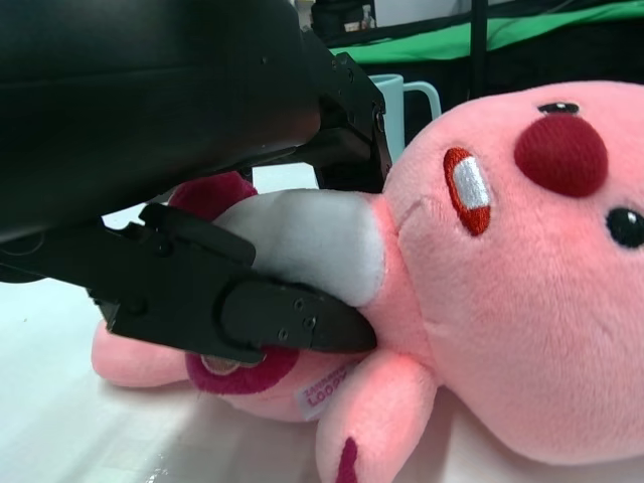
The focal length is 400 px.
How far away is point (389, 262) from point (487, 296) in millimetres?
25

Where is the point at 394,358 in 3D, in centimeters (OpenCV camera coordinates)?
(1.9, 3.3, 11.1)

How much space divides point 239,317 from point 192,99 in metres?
0.049

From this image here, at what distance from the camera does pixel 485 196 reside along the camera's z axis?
92mm

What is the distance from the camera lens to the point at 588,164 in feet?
0.285

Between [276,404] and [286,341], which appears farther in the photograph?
[276,404]

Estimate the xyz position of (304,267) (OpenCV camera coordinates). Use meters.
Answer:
(-0.006, 0.007, 0.106)

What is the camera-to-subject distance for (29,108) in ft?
0.169

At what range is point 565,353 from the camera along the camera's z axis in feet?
0.277

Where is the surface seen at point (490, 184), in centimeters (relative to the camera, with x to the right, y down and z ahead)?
(3.8, -1.3, 9.3)

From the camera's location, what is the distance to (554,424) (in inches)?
3.56

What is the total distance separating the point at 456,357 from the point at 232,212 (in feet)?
0.239

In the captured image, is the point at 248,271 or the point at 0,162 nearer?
the point at 0,162

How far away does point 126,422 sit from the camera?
0.165 m

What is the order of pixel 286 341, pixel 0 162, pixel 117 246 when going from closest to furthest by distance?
pixel 0 162, pixel 117 246, pixel 286 341

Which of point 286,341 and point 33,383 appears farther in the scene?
point 33,383

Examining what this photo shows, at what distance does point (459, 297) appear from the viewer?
0.095 meters

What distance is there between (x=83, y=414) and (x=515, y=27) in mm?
842

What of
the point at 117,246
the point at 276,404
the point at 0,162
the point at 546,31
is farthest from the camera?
the point at 546,31

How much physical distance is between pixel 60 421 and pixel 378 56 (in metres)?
0.799

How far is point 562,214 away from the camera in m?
0.087

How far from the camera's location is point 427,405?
0.351ft
